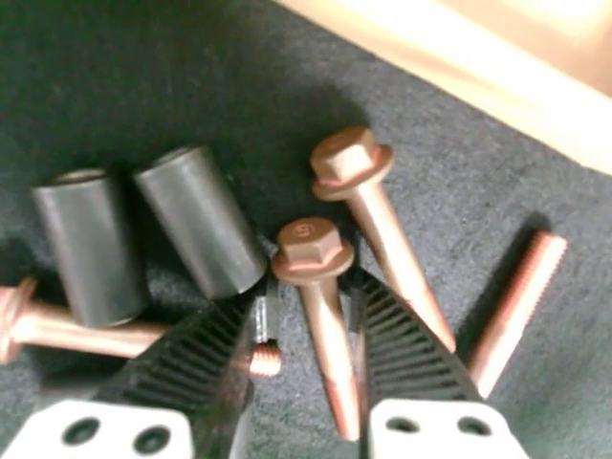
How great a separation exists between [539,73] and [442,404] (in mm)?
56

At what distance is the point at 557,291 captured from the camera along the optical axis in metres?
0.138

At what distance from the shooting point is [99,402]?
0.077 m

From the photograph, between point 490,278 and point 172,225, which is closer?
point 172,225

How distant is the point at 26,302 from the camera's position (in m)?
0.104

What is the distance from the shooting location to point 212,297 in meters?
0.103

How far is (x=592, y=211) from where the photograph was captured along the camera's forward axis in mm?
127

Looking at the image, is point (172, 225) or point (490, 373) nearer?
point (172, 225)

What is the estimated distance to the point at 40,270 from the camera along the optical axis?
0.112 meters

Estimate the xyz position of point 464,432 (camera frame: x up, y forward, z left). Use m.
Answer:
(-0.035, 0.073, -0.028)

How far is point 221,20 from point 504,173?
0.083 metres

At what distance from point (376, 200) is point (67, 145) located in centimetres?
7.4

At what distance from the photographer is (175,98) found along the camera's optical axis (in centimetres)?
10.1

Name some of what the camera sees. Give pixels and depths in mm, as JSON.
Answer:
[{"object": "copper bolt", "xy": [324, 326], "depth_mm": 111}]

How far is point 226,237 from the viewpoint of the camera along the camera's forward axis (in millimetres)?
98

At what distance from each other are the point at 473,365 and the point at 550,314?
3.0cm

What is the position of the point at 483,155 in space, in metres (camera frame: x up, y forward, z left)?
(0.018, 0.117, -0.050)
